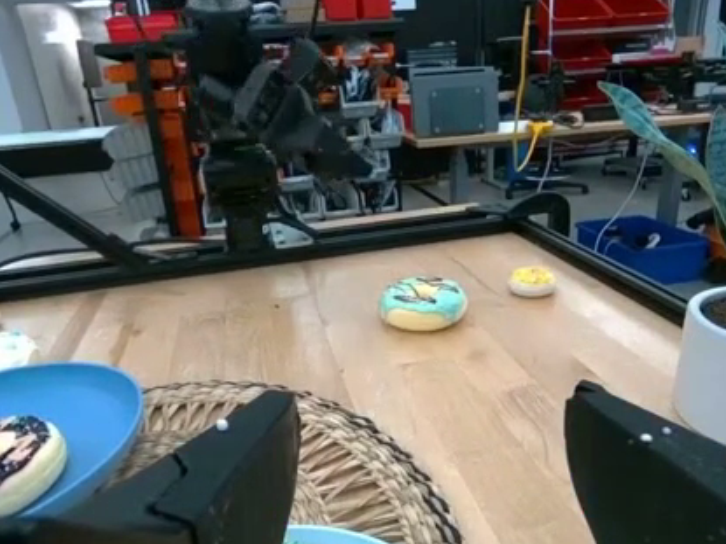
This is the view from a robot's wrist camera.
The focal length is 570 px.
required jaw opening for the teal donut = 7.9 centimetres
